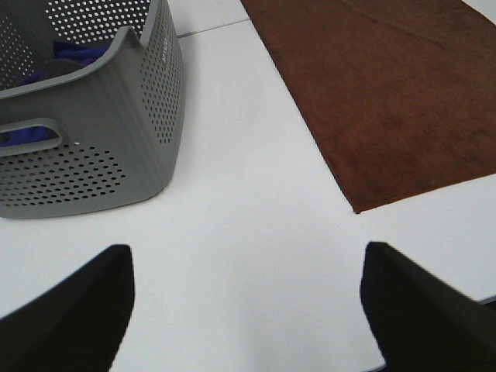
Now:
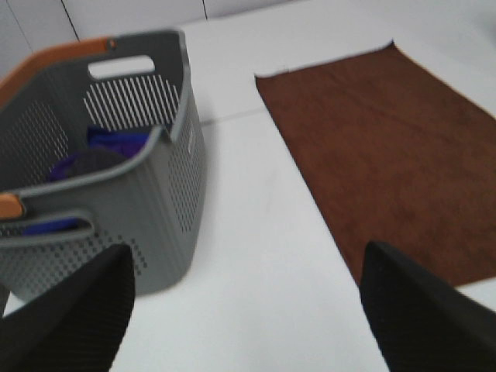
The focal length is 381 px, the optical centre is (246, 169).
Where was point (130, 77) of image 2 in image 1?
out of view
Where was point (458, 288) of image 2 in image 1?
[443, 189]
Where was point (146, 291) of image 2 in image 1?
[126, 203]
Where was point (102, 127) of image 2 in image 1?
[69, 40]
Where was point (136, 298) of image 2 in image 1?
[118, 213]
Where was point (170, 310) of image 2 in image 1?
[153, 222]
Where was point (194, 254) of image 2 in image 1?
[176, 169]
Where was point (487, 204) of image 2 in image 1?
[477, 108]
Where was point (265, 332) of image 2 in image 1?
[249, 239]
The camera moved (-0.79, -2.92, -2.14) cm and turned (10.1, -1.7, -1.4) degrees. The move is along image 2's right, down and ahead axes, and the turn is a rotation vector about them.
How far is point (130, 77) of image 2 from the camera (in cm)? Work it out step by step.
Same point in image 1: out of view, so can't triangulate
Depth ≈ 67.2 cm
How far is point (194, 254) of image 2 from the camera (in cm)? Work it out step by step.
Same point in image 1: (176, 169)
Lens distortion: small
Without the rotation = (176, 169) rotated by (-10.1, 1.7, 1.4) degrees = (186, 235)
Parallax in y = 235 - 254 = -19 px
Pixels from centre = 235 - 169 = 66 px
Depth = (focal length * move down - pixels from centre * move ahead) / parallax = (381 * (-2.92) - 66 * (-2.14)) / (-19) = (-1112.52 - (-141.24)) / (-19) = -971.28 / (-19) = 51.1 cm
